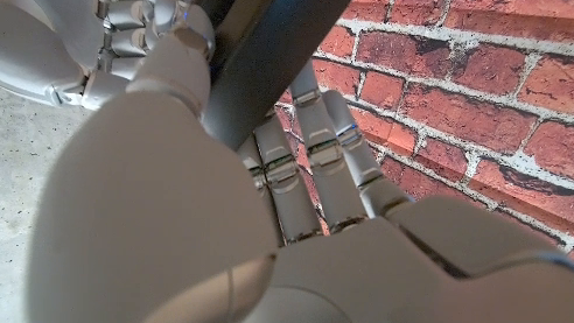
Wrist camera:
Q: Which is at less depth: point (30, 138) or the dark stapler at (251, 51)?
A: dark stapler at (251, 51)
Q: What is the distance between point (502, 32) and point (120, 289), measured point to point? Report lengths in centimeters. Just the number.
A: 52.5
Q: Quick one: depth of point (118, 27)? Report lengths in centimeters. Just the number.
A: 19.9
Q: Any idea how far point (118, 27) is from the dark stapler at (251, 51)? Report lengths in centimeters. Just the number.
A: 15.7
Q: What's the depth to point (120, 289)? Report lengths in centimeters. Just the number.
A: 3.7
